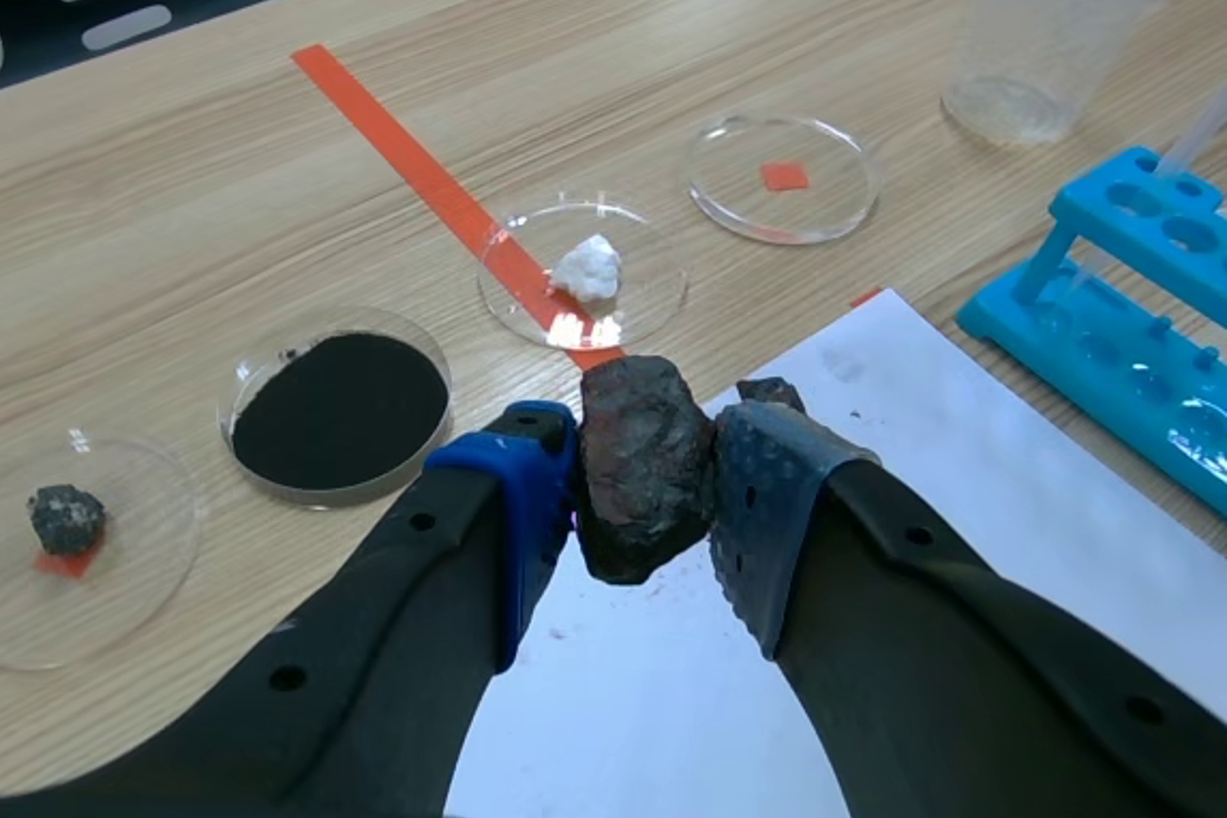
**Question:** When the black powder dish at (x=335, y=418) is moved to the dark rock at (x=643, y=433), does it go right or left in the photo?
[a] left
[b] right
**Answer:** b

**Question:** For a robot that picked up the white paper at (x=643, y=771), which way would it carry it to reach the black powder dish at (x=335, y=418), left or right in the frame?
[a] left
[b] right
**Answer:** a

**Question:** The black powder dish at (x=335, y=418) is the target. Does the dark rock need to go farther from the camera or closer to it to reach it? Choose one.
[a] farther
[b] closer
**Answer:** a

